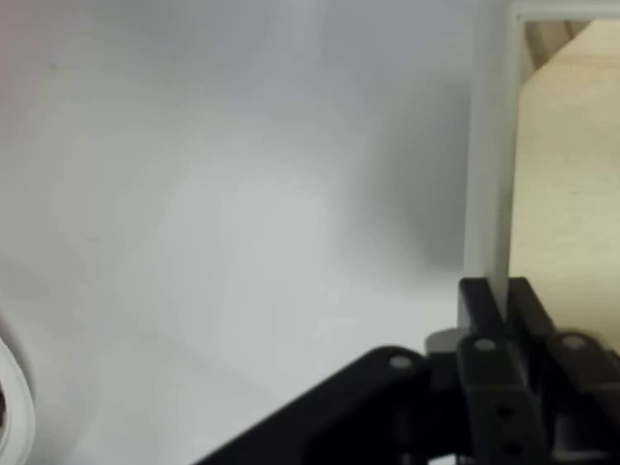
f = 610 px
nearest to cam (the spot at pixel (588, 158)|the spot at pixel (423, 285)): The spot at pixel (588, 158)
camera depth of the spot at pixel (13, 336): 11.9 inches
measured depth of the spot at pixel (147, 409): 12.4 inches
